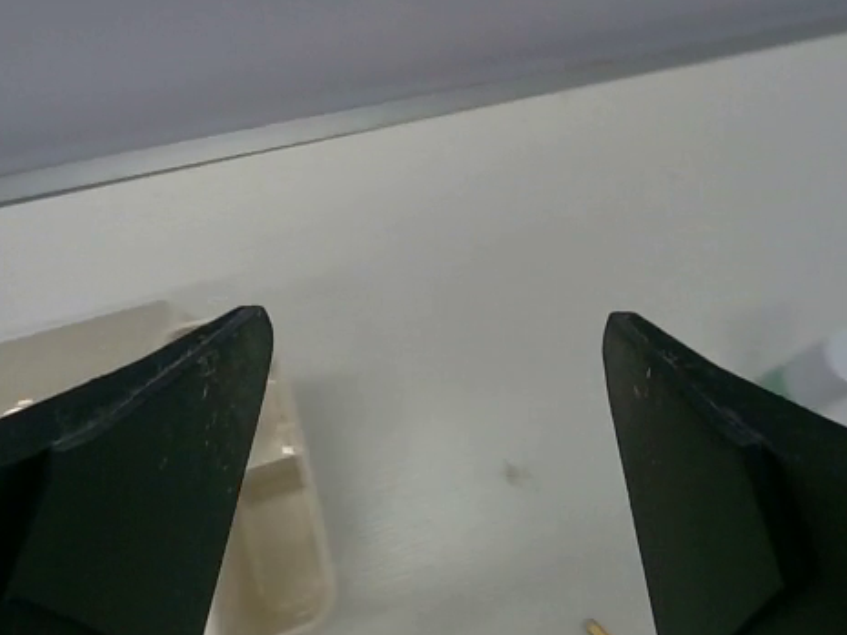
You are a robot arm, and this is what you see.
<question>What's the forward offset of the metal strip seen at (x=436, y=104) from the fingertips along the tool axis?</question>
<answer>Approximately 34.4 cm.</answer>
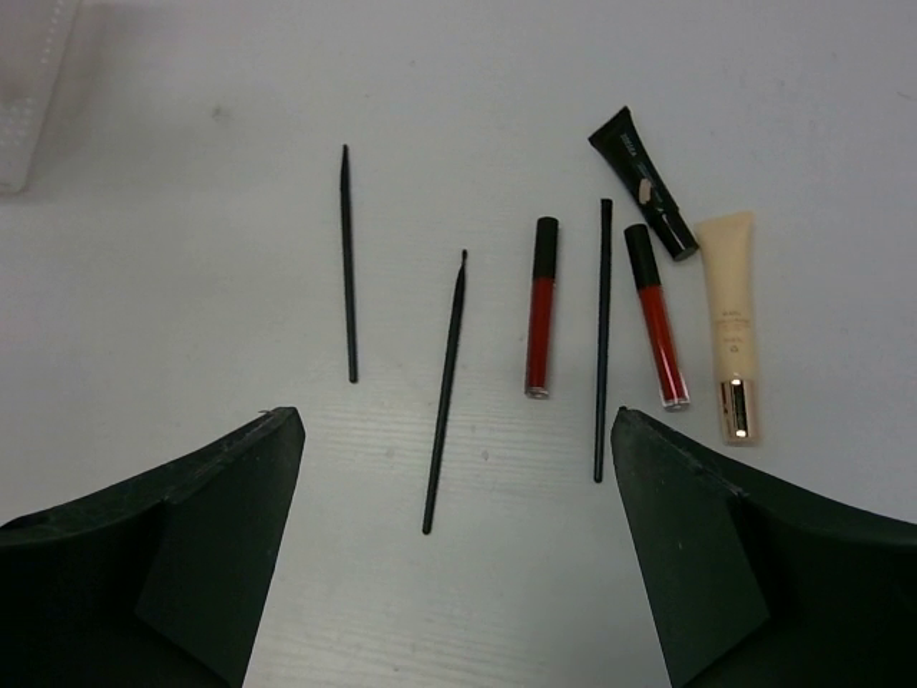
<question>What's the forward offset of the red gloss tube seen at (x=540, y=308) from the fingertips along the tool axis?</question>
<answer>Approximately 13.4 cm.</answer>
